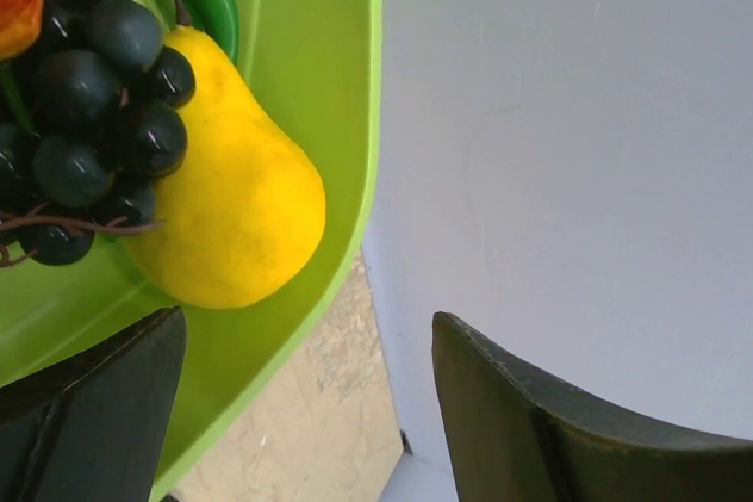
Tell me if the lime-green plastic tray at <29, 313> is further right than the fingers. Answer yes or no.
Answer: No.
